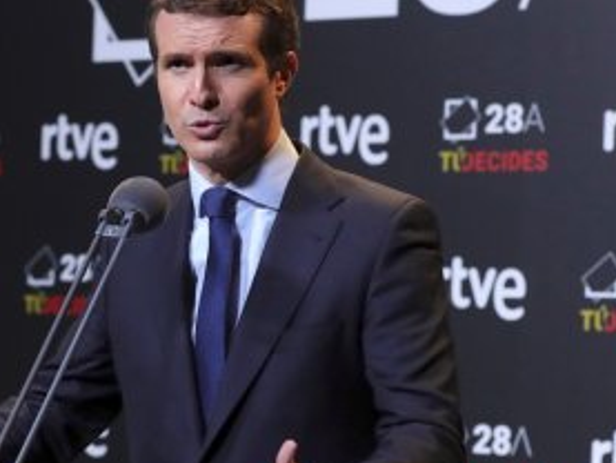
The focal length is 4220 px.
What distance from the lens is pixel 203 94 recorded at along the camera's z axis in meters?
5.74

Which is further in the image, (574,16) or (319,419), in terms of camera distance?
(574,16)

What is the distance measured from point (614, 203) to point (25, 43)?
2.40 metres

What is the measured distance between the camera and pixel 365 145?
10261 mm

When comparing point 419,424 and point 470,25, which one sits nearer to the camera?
point 419,424

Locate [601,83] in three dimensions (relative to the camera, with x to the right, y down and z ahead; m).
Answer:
(0.67, -0.34, 9.61)

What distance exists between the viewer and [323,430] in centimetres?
570

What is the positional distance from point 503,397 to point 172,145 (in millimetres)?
1445

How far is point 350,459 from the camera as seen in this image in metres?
5.73

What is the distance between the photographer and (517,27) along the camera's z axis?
9843 mm

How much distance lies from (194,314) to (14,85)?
5.56 metres

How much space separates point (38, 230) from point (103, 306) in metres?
5.03

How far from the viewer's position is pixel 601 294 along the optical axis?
31.4ft

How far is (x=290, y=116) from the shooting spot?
10.5 metres

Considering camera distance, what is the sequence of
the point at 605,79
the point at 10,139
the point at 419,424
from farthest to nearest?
the point at 10,139, the point at 605,79, the point at 419,424

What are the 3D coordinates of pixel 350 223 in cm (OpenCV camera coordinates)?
(6, -1, 579)

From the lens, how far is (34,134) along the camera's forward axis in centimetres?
1133

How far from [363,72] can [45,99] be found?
51.7 inches

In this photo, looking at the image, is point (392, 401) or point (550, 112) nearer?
point (392, 401)

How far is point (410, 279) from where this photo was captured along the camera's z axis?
18.8 feet

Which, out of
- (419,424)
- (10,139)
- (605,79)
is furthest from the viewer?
(10,139)

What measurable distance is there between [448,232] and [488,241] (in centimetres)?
18

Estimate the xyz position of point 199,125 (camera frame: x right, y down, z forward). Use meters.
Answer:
(-0.15, -0.15, 5.79)
